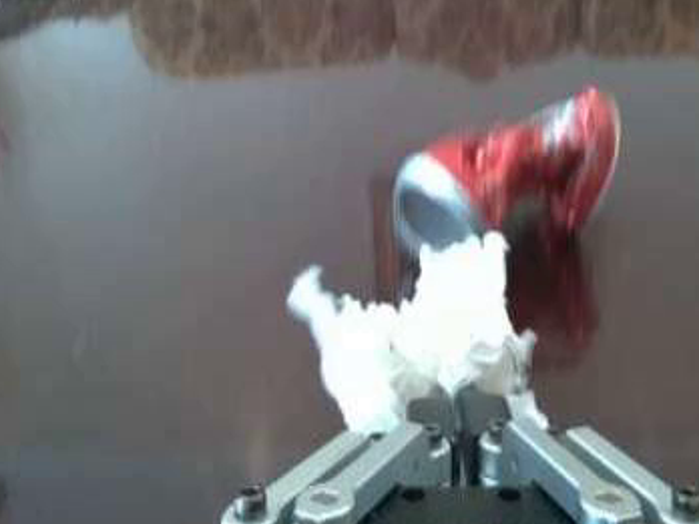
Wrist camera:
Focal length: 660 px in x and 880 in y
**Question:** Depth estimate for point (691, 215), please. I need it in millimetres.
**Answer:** ~373 mm

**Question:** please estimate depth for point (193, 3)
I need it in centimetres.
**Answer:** ~74 cm

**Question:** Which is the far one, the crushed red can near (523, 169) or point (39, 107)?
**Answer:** point (39, 107)

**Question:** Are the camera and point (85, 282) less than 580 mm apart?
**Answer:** yes

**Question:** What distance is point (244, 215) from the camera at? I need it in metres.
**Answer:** ~0.40 m

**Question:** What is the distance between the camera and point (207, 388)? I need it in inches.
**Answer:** ~12 in

